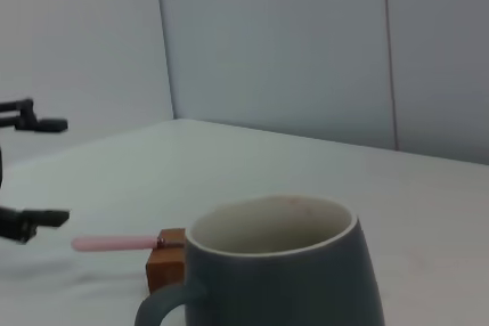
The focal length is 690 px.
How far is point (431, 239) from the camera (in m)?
0.493
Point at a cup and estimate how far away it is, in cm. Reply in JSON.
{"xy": [292, 319], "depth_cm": 28.5}
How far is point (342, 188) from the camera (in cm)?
62.5
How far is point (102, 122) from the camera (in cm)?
97.1
